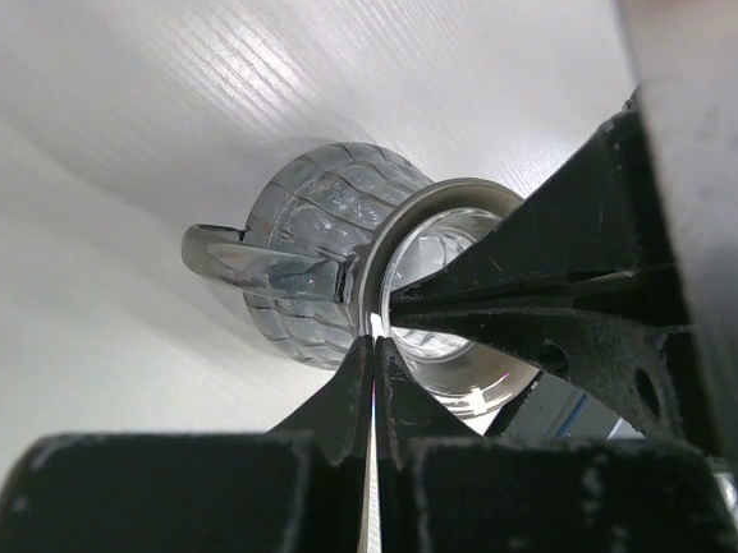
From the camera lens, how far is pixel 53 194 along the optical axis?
191 mm

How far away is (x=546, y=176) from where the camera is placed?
0.32m

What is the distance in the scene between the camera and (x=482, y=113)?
28.3 centimetres

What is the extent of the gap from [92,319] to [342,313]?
0.348ft

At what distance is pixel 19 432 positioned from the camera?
20.3cm

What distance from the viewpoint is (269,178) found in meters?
0.23

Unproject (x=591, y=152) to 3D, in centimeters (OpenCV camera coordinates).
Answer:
(3.5, -1.9, 7.7)

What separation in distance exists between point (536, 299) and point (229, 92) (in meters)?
0.16

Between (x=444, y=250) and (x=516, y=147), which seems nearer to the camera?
(x=444, y=250)

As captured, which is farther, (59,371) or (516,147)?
(516,147)

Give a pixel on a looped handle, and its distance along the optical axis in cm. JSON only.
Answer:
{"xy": [228, 254], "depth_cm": 17.2}

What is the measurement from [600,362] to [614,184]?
0.04 metres

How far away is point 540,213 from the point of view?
0.10 meters

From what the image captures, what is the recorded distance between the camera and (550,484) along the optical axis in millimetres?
32

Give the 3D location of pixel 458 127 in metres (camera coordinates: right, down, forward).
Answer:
(0.050, -0.083, 0.277)

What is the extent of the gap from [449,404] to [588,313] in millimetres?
88

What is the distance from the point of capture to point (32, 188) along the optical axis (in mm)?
188

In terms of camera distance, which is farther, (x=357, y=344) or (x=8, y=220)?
(x=8, y=220)
